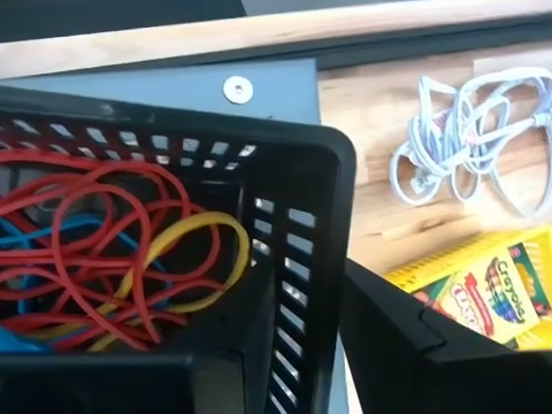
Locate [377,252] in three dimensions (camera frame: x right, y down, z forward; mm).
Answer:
(89, 40, 326)

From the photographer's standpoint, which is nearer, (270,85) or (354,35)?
(270,85)

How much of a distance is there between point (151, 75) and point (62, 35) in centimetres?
18.1

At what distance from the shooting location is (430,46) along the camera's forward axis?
0.299 m

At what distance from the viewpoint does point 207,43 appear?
0.269 m

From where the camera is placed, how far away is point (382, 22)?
0.300 meters

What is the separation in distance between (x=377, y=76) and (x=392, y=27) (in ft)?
0.127

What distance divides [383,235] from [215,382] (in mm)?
303

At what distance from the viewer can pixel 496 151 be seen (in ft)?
1.075

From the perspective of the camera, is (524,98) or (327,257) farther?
(524,98)

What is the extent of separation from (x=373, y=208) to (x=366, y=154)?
4.7 cm

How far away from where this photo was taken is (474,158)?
319 mm

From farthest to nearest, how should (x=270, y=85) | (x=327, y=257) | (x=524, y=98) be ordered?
(x=524, y=98) → (x=270, y=85) → (x=327, y=257)

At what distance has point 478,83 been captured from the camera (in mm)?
311

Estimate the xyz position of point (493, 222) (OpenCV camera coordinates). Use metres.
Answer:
(0.208, 0.015, 0.355)

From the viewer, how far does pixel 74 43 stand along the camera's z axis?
0.249 meters

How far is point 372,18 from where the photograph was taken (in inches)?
11.79

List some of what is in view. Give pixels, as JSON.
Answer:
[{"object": "tray wall", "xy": [294, 276]}]
